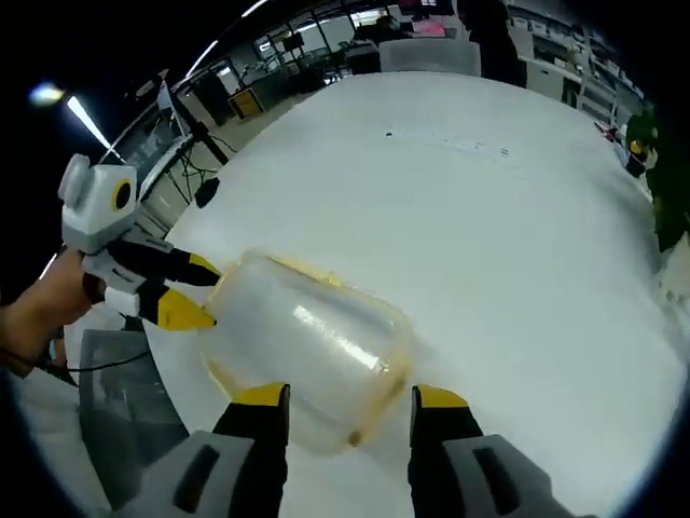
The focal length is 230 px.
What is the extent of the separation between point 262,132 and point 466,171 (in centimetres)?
64.8

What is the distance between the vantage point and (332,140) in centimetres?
40.3

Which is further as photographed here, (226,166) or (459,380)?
(226,166)

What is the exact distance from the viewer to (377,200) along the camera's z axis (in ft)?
0.924

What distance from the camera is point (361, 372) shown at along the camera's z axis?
0.610ft

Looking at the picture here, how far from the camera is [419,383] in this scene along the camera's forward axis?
17.0 cm

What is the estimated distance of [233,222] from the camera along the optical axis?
0.375 metres

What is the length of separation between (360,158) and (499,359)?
0.342m

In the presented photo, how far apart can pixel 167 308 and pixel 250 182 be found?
0.382 meters

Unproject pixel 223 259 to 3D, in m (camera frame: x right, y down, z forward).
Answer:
(-0.202, -0.023, 0.333)

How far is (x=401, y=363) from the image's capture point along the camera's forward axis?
0.597 feet

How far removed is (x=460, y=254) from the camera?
0.212m

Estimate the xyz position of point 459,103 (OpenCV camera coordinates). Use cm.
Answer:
(25.7, -39.0, 36.1)

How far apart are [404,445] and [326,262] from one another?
207 mm

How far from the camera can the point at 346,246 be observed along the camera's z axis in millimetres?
262

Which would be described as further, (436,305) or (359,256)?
(359,256)

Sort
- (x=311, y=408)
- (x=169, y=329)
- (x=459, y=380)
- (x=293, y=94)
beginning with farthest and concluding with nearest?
1. (x=293, y=94)
2. (x=311, y=408)
3. (x=459, y=380)
4. (x=169, y=329)
